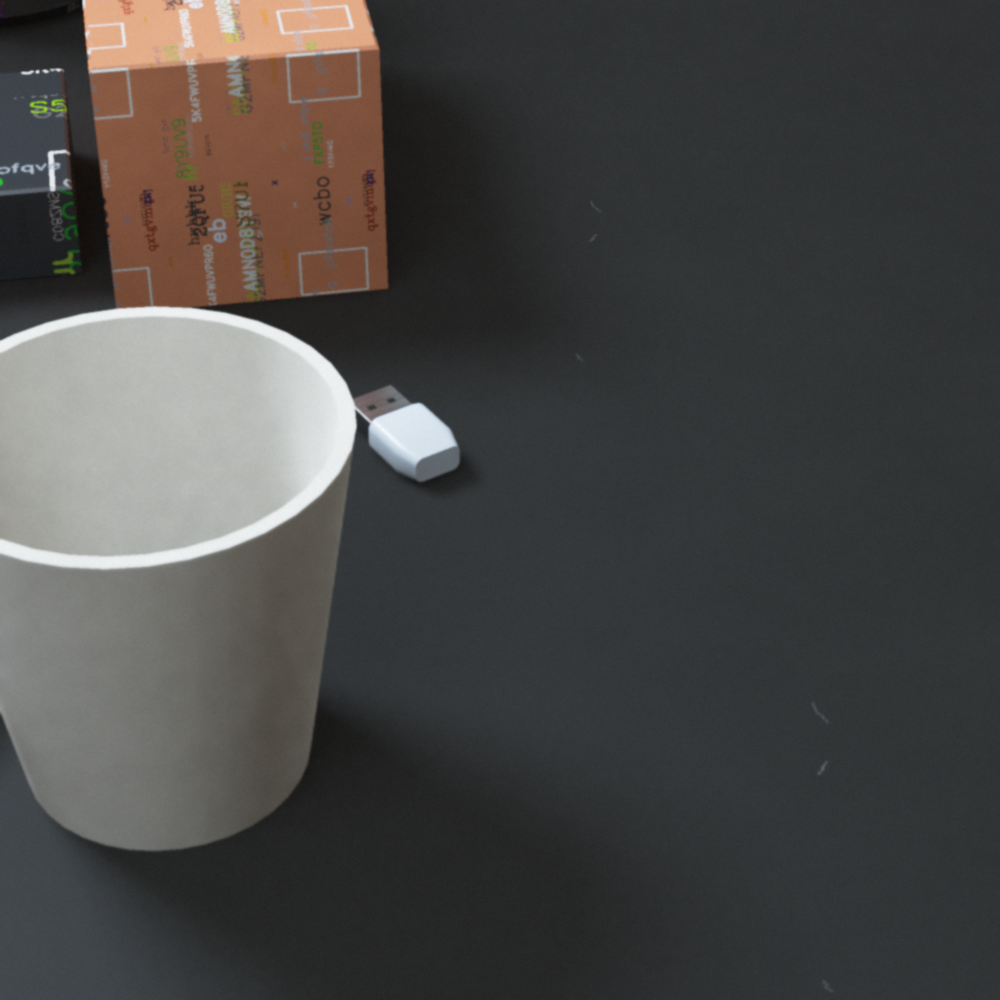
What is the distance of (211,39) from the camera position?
57.7cm

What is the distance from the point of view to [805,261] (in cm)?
62.6

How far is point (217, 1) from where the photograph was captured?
0.593m

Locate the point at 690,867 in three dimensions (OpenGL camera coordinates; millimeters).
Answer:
(36, -69, -455)

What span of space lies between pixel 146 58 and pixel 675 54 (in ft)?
0.665

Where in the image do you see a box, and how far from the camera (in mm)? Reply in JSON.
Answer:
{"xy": [238, 149], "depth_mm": 584}

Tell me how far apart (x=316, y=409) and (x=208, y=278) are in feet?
0.530

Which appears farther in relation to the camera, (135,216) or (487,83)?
(487,83)

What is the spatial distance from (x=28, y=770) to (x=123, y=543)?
5.1cm

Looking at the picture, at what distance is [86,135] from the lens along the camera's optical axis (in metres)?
0.680

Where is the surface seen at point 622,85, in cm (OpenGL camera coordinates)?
(3.5, 12.0, -70.3)

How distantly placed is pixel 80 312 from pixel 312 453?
0.171m

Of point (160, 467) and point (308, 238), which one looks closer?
point (160, 467)

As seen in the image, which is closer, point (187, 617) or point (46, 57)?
point (187, 617)

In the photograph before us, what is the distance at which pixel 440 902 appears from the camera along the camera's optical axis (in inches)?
17.64

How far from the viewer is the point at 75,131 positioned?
68.2 cm

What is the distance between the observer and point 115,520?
0.482 m

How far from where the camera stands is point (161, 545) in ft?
1.596
